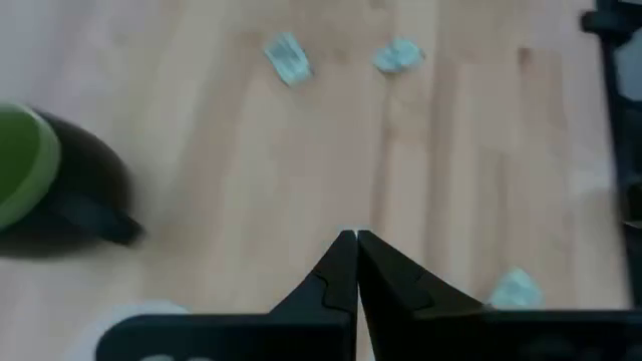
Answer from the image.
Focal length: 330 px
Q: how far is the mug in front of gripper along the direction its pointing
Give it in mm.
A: 87 mm.
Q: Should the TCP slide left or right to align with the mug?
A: Left.
